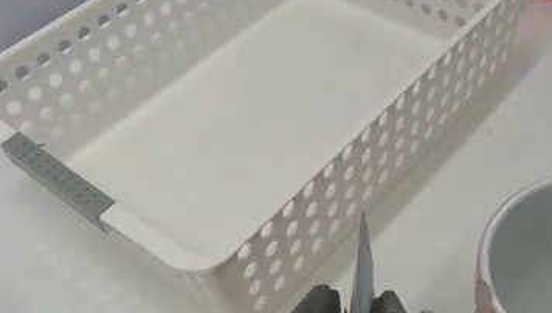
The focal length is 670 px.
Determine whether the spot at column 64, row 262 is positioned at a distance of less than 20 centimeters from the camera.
no
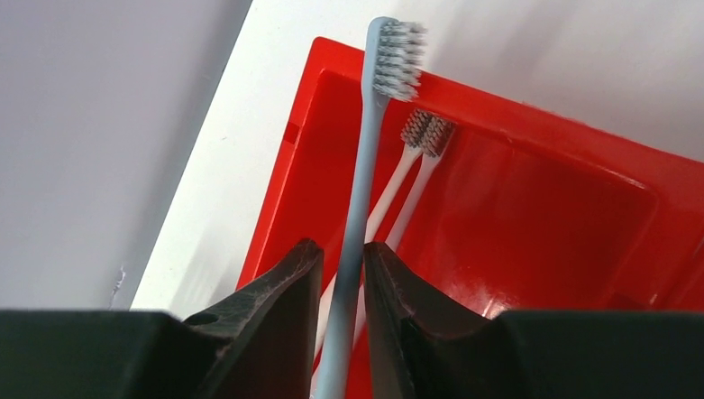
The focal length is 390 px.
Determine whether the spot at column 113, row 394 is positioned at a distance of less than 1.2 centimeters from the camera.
no
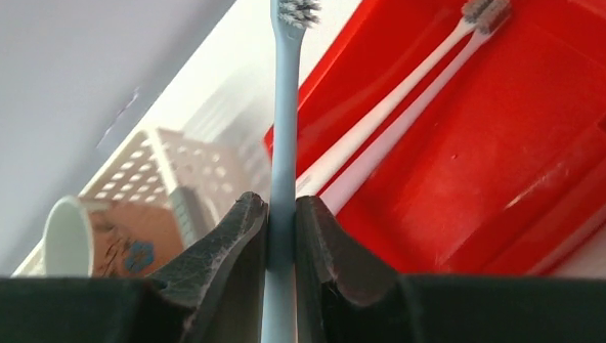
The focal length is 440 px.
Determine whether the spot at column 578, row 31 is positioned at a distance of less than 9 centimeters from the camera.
no
